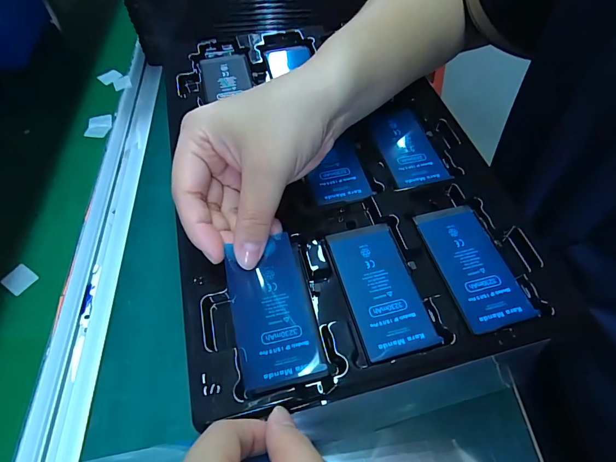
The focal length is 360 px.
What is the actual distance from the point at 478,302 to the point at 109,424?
25.2 cm

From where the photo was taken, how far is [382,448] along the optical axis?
0.24 metres

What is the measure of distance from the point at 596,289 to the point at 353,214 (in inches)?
5.93

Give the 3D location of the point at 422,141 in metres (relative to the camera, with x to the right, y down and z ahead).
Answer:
(0.092, -0.072, 0.291)

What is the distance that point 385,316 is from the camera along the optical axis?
213mm

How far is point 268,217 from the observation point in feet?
0.65

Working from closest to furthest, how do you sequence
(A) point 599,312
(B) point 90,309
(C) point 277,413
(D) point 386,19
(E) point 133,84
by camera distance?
(C) point 277,413 → (A) point 599,312 → (D) point 386,19 → (B) point 90,309 → (E) point 133,84

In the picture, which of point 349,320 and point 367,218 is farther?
point 367,218

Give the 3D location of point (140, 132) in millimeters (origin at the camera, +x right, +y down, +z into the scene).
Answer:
(-180, -106, 388)

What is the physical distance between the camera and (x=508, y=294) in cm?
22.0

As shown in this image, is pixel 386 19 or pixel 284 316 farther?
pixel 386 19

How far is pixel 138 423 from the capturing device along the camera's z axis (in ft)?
0.79

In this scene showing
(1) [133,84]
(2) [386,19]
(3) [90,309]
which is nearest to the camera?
(2) [386,19]

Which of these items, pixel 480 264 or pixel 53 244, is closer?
pixel 480 264

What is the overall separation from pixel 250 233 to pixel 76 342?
187 mm

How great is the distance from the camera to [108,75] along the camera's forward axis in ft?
1.46

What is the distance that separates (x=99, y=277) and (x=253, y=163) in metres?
0.20

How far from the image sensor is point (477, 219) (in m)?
0.25

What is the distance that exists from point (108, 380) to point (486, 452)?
10.39 inches

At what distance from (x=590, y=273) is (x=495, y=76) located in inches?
23.91

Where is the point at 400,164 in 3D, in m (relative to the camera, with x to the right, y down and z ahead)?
(0.071, -0.051, 0.278)

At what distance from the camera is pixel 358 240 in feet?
0.79

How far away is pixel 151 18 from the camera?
41.1cm
